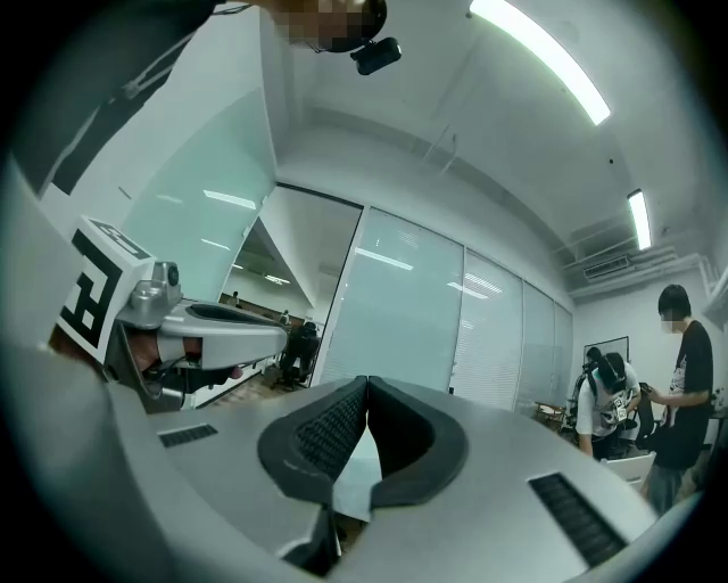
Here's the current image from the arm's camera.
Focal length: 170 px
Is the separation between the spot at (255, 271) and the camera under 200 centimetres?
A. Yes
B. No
B.

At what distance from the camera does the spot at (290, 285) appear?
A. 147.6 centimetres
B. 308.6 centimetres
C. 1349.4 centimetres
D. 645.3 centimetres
B.

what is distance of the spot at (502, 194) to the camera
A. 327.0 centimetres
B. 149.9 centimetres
B.

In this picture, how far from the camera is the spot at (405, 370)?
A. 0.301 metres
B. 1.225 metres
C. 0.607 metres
B.

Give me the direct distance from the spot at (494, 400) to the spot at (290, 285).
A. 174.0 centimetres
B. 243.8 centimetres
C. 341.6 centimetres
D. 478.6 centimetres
C.

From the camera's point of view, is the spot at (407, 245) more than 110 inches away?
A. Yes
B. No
B.

